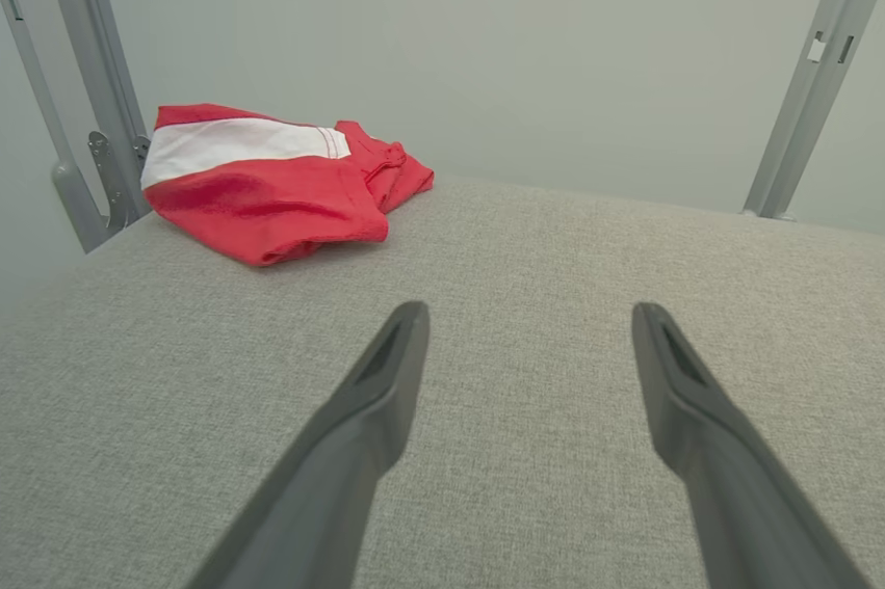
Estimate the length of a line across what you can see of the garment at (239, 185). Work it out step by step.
Actual size ≈ 17.7 cm
Endpoints: (142, 173), (398, 205)
Size in the image = √((398 − 142)² + (205 − 173)²) = 258 px
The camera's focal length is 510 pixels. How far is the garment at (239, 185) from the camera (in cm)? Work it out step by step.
Distance from the camera = focal length × actual size ÷ size in the image = 510 × 17.7 ÷ 258 = 35.0 cm
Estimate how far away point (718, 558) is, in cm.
6.5
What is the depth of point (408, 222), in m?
0.383
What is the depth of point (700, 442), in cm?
7.4
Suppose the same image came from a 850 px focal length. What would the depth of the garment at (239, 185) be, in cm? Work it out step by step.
Distance from the camera = focal length × actual size ÷ size in the image = 850 × 17.7 ÷ 258 = 58.3 cm
